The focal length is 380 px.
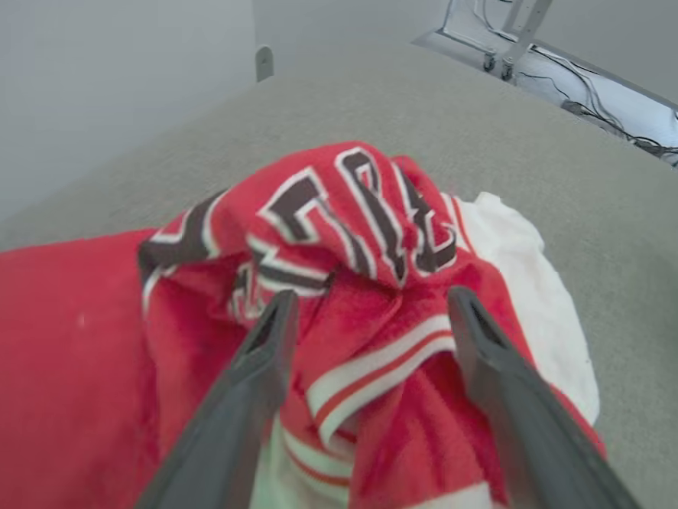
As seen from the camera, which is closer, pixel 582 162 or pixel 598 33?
pixel 582 162

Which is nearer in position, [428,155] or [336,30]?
[428,155]

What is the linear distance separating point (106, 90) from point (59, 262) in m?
0.227

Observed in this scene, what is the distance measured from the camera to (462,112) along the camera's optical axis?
0.353m

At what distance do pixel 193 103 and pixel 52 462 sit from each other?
398mm

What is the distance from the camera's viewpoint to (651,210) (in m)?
0.294

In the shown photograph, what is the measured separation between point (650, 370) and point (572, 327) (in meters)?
0.062

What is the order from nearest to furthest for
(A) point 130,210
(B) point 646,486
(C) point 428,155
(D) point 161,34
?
(B) point 646,486
(A) point 130,210
(C) point 428,155
(D) point 161,34

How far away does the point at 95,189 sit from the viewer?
254 mm

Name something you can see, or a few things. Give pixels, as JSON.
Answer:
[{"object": "garment", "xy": [347, 207]}]

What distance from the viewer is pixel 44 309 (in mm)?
196

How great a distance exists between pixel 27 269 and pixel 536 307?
27.9 centimetres

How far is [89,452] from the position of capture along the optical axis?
16.0 cm

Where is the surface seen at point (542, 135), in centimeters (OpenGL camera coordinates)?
(19.6, 11.6, -34.4)

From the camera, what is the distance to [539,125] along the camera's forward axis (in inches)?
13.99

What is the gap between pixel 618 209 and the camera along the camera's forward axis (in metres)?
0.286

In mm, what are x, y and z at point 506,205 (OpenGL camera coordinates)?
(123, 36, -268)

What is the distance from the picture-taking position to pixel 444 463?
0.360ft
